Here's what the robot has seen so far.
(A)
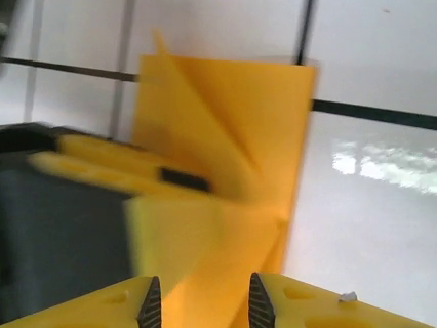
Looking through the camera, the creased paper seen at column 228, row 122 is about 158 millimetres away.
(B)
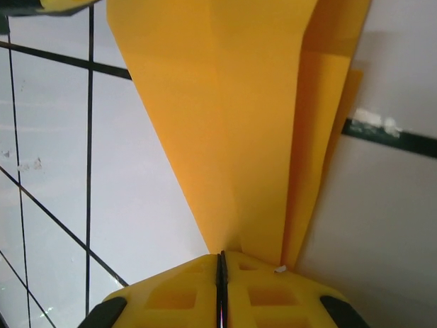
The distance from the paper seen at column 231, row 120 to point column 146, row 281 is 49 millimetres.
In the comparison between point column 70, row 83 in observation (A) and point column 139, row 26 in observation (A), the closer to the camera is point column 139, row 26 in observation (A).
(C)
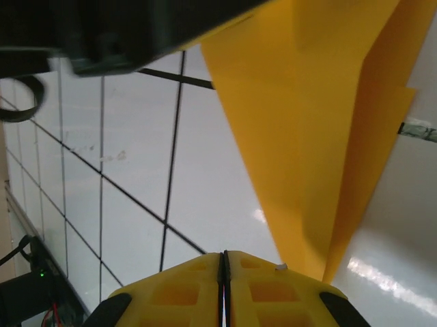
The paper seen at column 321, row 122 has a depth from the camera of 107 millimetres.
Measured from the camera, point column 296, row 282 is 67 millimetres away.
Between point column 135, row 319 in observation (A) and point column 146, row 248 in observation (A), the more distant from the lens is point column 146, row 248 in observation (A).
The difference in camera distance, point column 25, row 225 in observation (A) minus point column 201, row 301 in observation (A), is -58 millimetres.
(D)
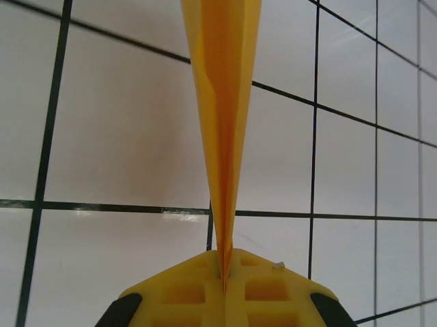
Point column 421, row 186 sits 340 millimetres from the camera.
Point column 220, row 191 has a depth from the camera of 81 millimetres.
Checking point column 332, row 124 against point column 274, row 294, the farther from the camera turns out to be point column 332, row 124.
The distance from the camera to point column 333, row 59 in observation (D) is 263 millimetres.
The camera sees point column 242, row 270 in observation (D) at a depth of 74 millimetres.
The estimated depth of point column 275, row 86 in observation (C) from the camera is 119 millimetres.
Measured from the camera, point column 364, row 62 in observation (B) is 61 millimetres away.
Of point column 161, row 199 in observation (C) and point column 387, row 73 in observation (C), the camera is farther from point column 161, row 199 in observation (C).
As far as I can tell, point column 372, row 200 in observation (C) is 99 millimetres from the camera.
